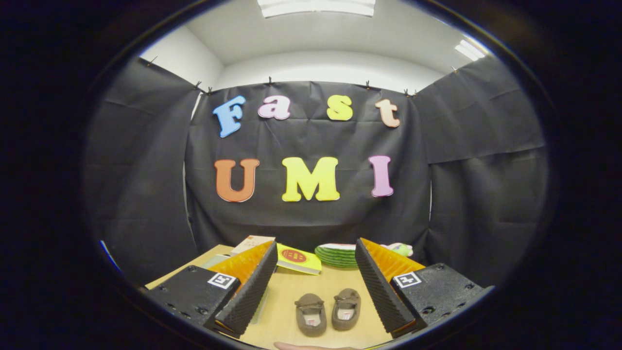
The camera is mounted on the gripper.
The light wooden table @ (311, 287) to the green striped plate @ (338, 256), how far? (in millimetres) Digits only.
Answer:
211
is the camera less than 300 millimeters away from the light wooden table @ (311, 287)
Reply YES or NO.
Answer:
NO
Tell me how much more distant point (379, 72) is than the green striped plate @ (338, 256). (in millimetres) Digits only.
Answer:
487
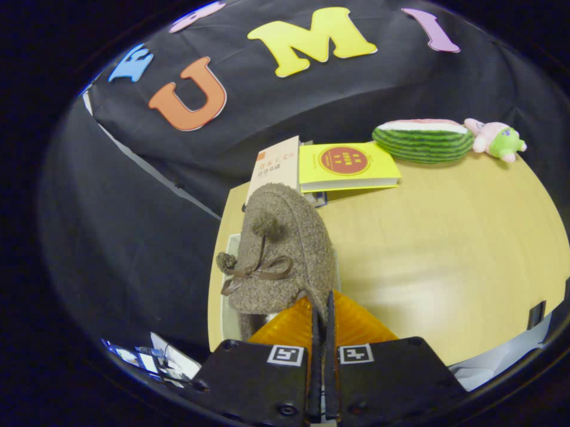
The wooden table @ (446, 249) to the beige book @ (276, 163), how far? (in millimetres) Digits only.
Answer:
539
is the camera less than 1100 millimeters away from the yellow book @ (348, 165)
Reply YES or NO.
Answer:
YES
Tell me how much more distant point (323, 153) is than the watermelon plush @ (424, 140). (in millimetres) Digits only.
Answer:
169
